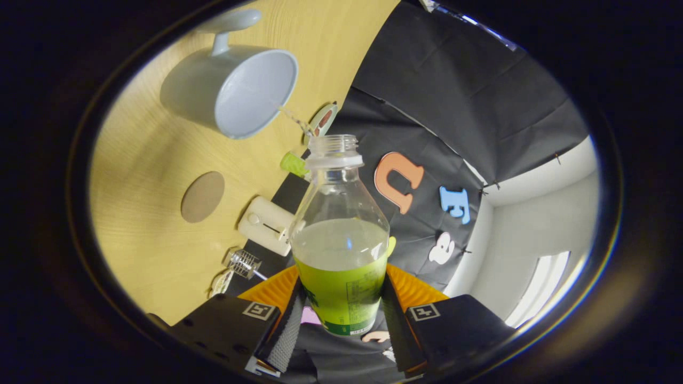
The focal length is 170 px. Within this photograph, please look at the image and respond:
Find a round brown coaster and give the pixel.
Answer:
[203,196]

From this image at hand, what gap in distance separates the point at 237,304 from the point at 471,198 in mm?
1444

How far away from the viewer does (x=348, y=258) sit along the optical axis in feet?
0.296

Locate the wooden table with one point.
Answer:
(155, 256)

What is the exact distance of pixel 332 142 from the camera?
97mm

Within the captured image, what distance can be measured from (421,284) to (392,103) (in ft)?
3.421

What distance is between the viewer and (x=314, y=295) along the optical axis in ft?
0.338

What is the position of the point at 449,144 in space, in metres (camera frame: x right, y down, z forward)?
(0.700, -0.398, 0.969)

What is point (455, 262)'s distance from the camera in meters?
1.002

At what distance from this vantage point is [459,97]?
2.018 ft

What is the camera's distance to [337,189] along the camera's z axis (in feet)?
0.331

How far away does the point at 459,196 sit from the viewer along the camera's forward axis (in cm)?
102.6

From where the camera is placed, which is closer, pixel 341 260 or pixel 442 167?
pixel 341 260

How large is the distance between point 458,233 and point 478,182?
1.769 ft

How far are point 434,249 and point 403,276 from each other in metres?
1.020

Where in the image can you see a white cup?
[235,88]

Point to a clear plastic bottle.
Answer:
(339, 234)

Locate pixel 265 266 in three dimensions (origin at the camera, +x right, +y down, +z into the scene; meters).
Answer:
(-0.361, 0.367, 0.649)

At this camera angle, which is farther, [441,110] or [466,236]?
[466,236]

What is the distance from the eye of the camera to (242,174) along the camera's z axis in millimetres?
360

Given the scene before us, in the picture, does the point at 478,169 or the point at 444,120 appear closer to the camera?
the point at 444,120
